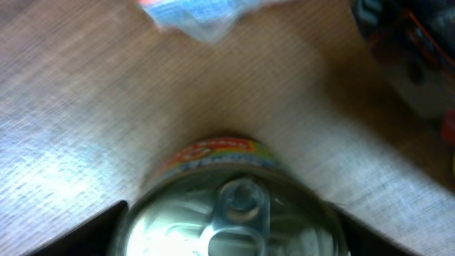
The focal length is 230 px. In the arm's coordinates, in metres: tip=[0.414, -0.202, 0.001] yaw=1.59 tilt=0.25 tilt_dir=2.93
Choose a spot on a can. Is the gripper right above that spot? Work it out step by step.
Can: pixel (223, 206)
Spot straight below the gripper: (224, 212)
Offset right in the image: about -0.002 m
Offset up in the image: about 0.016 m
Image right, in the arm's axes = (cos(yaw), sin(yaw)) = (cos(1.59), sin(1.59)) = (-0.019, 1.000)
Image up, in the arm's axes = (-sin(yaw), cos(yaw)) = (-1.000, -0.019)
Move = offset right * image right + offset up * image up = -0.002 * (-0.019, 1.000) + 0.016 * (-1.000, -0.019) = (-0.016, -0.002) m
New position = tip + move = (0.414, -0.202) + (-0.016, -0.002) = (0.398, -0.204) m
Length of the move = sqrt((-0.016)^2 + (-0.002)^2) = 0.016 m
Lined up (within 0.02 m)? 0.016 < 0.02, so yes
